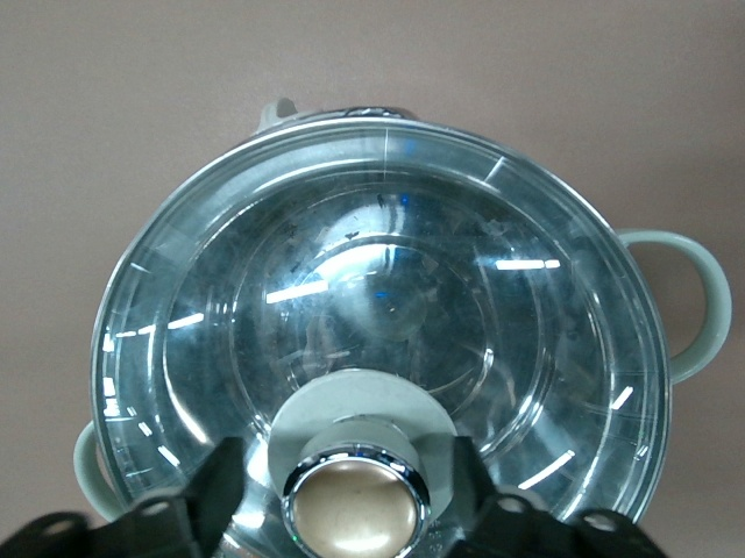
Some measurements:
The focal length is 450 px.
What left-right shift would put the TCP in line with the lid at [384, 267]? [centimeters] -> Right: 1.4 centimeters
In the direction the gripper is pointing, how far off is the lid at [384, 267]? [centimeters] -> About 4.4 centimeters
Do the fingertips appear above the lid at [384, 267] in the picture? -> No
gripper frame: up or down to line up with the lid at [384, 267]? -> Up
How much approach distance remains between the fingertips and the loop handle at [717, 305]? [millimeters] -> About 60 millimeters
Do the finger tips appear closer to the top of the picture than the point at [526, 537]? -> Yes
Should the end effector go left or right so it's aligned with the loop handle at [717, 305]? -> Right
